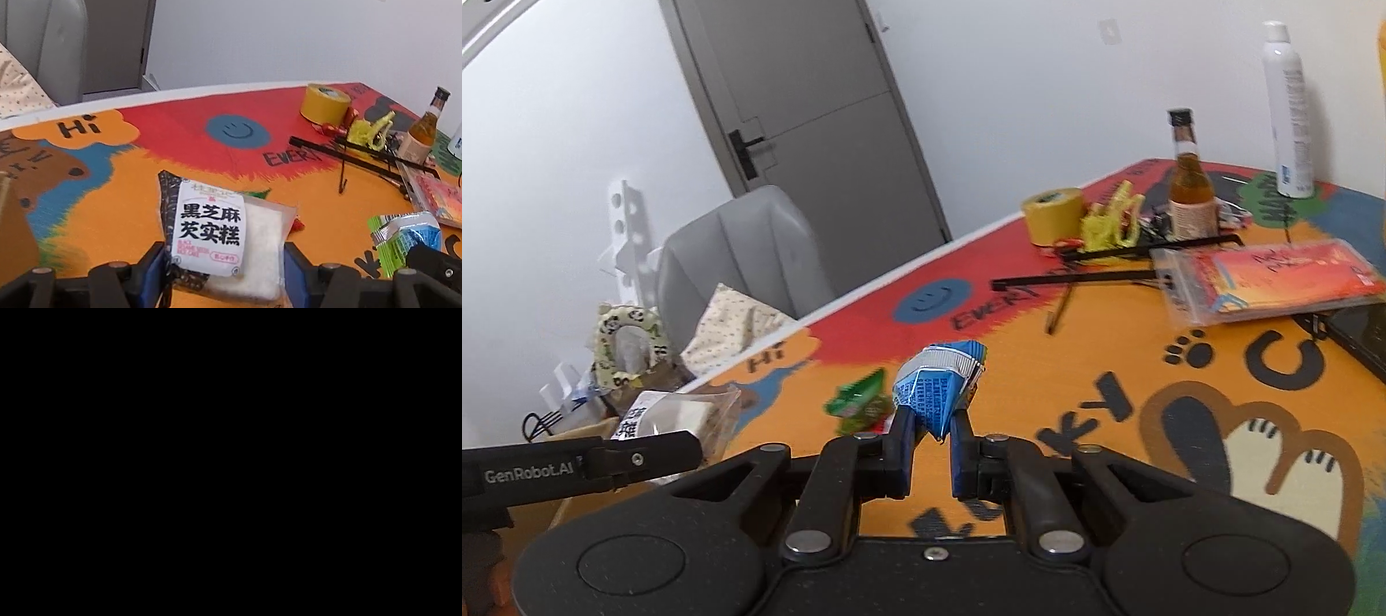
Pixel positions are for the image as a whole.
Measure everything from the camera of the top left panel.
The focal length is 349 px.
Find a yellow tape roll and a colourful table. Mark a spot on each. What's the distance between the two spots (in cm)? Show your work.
Yellow tape roll: pixel (325, 103), depth ≈ 55.6 cm
Colourful table: pixel (230, 145), depth ≈ 46.1 cm
Difference in the image plane ≈ 17.8 cm
Depth difference = 55.6 - 46.1 = 9.5 cm
Total distance = √(difference in the image plane² + depth difference²) = √(17.8² + 9.5²) = 20.2 cm
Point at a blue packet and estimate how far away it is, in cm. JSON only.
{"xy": [414, 234], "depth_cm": 20.5}
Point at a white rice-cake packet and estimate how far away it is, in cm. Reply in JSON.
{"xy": [225, 238], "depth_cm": 13.9}
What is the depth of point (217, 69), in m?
1.480
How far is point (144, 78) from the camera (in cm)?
206.4
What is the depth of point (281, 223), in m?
0.159
